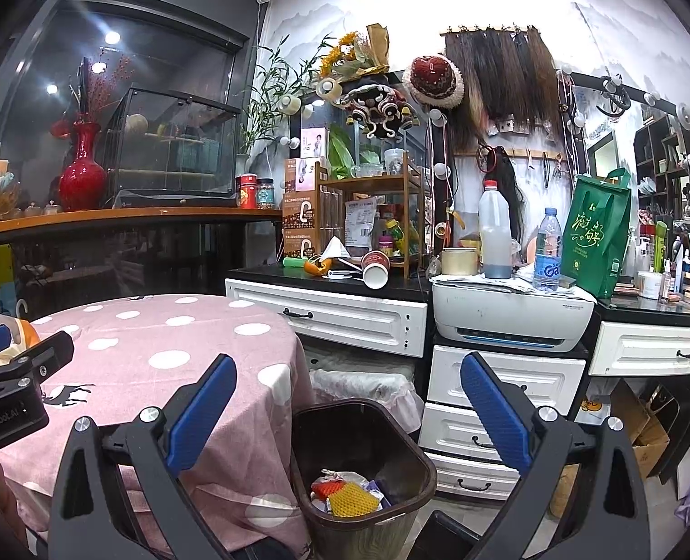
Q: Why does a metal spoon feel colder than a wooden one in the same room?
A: Metal conducts heat away from your hand faster than wood does.
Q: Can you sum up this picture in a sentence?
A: A gripper with blue pads reaches into a cluttered room with a cloth-covered table, a bin, white drawers, a printer and bundles of hair hanging on the wall.
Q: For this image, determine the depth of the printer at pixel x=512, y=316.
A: 547 mm
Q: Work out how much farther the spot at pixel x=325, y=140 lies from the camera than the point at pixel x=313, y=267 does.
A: 232 mm
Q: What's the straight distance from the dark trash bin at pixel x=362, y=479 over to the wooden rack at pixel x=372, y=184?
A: 907 mm
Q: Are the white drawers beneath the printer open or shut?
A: The drawers beneath the printer are shut.
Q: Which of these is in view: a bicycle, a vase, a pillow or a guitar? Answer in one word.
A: Vase
